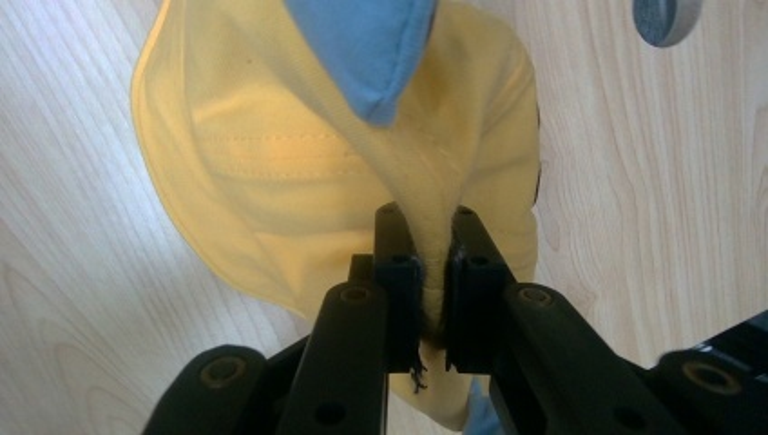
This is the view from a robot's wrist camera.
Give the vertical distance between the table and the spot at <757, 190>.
Approximately 0.0 cm.
